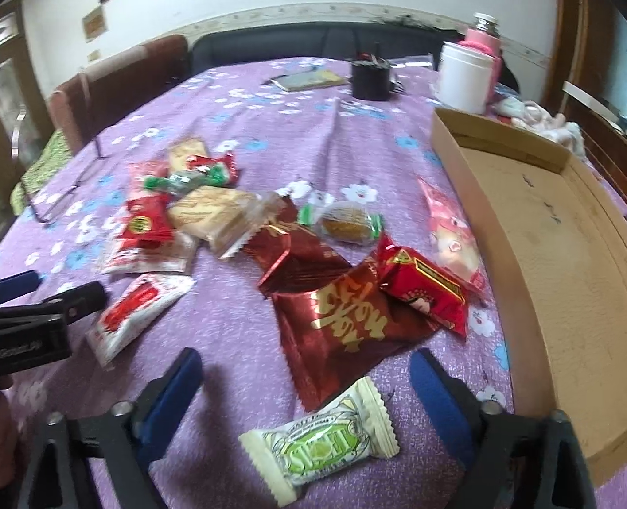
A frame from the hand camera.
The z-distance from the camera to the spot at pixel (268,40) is 111 cm.
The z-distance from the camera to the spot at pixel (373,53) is 106 cm.
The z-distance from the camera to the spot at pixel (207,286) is 14 cm.
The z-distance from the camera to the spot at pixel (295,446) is 8 cm.
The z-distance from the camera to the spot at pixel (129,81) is 97 cm.
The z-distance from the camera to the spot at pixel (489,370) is 11 cm.
